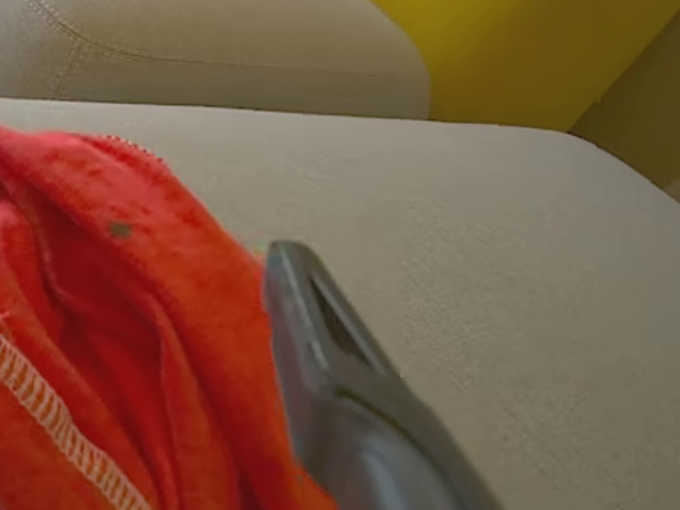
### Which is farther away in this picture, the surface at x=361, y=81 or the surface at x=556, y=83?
the surface at x=556, y=83

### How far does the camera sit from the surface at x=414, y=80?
0.85 metres

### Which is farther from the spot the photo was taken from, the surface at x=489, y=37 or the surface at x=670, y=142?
the surface at x=670, y=142

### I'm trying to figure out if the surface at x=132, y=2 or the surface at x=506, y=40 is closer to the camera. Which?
the surface at x=132, y=2

